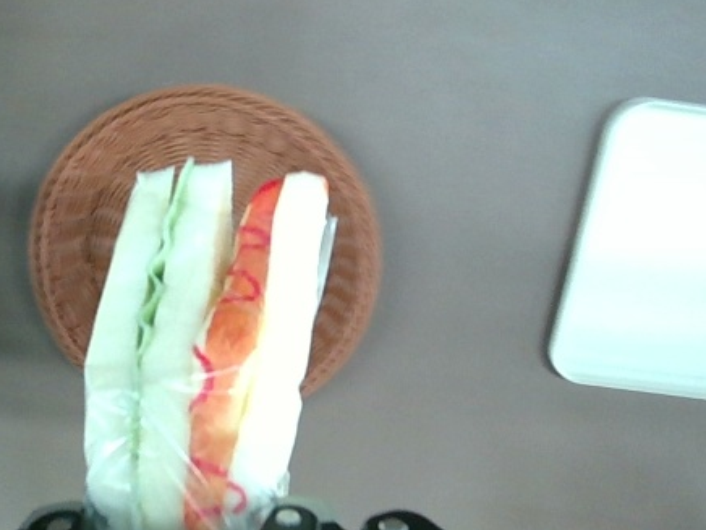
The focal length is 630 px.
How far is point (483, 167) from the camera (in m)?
0.559
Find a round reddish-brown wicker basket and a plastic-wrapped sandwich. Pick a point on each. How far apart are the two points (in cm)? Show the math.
Round reddish-brown wicker basket: pixel (209, 123), depth ≈ 53.2 cm
Plastic-wrapped sandwich: pixel (203, 329), depth ≈ 13.3 cm
Difference in the image plane ≈ 13.4 cm
Depth difference = 53.2 − 13.3 = 39.9 cm
Distance = √(difference in the image plane² + depth difference²) = √(13.4² + 39.9²) = 42.1 cm
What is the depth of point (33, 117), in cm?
55.2
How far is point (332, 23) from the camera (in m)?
0.529
